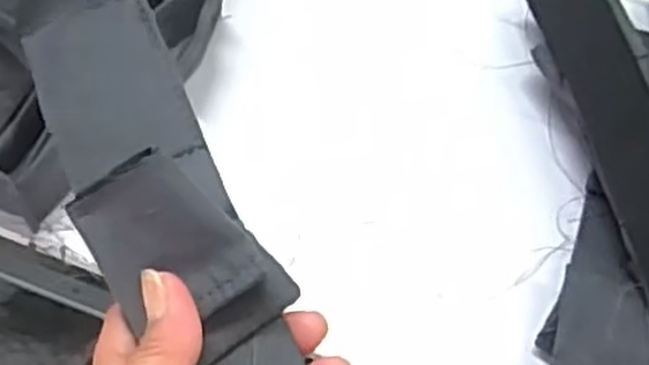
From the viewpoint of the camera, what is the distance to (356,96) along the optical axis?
46.8cm

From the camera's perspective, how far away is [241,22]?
461mm

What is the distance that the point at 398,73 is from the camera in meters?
0.47

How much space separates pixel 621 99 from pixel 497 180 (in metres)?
0.07

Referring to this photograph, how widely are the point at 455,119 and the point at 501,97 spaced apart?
0.088 ft

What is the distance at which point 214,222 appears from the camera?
0.26m

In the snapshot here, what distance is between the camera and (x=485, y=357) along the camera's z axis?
430 millimetres

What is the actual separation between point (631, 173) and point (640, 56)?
65 millimetres

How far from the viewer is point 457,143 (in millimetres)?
468

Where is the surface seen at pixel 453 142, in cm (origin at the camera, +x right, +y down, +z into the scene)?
(6.7, -2.0, 46.8)

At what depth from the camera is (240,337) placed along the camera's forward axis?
10.39 inches

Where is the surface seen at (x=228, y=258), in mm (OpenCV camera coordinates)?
(-29, 23, 258)

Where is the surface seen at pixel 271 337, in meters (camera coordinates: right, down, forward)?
(-0.017, 0.049, 0.268)

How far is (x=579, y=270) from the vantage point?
1.382 feet

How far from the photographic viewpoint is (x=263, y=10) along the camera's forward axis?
0.47 meters
